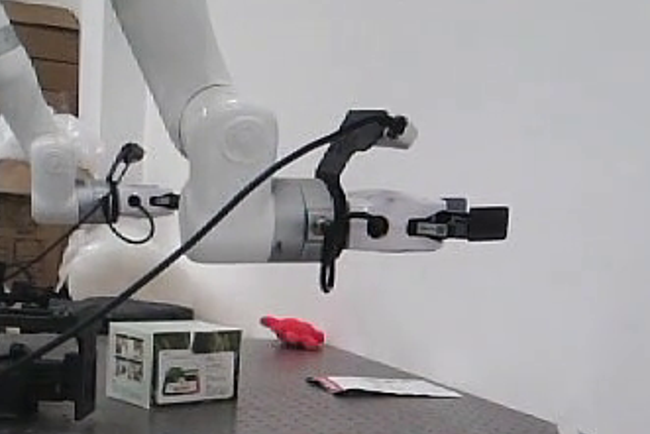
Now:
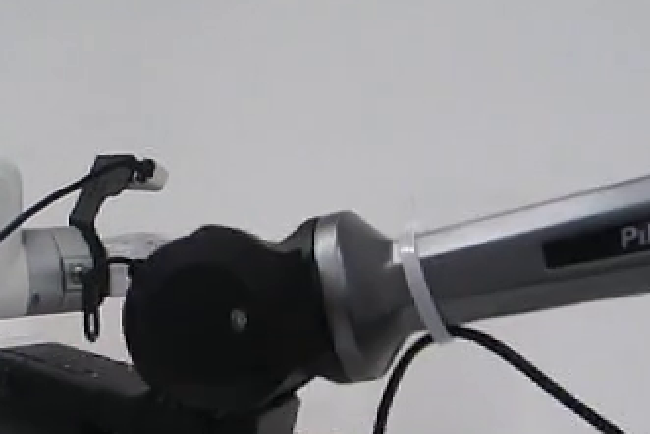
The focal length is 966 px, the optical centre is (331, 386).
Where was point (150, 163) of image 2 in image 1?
[401, 120]
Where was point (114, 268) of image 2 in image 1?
[354, 222]
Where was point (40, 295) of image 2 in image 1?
[282, 243]
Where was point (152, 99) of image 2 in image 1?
[400, 55]
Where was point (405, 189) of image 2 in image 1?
out of view
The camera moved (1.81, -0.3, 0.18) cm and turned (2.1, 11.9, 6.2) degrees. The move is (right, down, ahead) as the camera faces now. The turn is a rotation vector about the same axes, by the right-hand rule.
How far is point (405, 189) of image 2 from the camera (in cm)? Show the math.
In image 1: out of view, so can't triangulate
Depth by eye: about 113.4 cm
